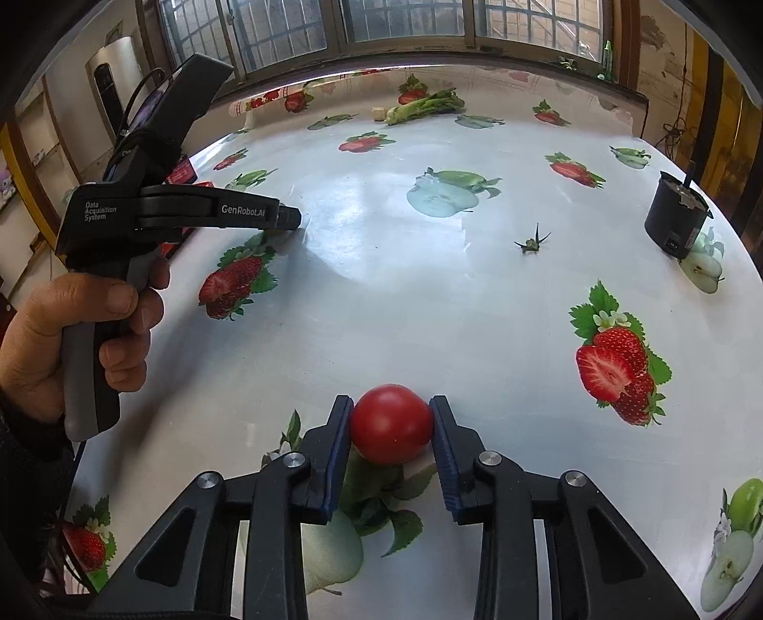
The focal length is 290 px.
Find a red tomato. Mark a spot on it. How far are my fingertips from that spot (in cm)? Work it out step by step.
Where the fingertips would meet: at (391, 409), depth ≈ 12.9 cm
Red tomato: at (390, 422), depth ≈ 10.3 cm
Ahead = object depth - fingertip depth = 10.3 - 12.9 = -2.6 cm
Right of the fingertips ≈ -0.1 cm
Down from the fingertips ≈ -0.2 cm
Straight-line distance = √(ahead² + right² + down²) = √((-2.6)² + (-0.1)² + (-0.2)²) = 2.6 cm
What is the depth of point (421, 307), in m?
0.165
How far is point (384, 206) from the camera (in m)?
0.230
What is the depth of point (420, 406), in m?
0.110
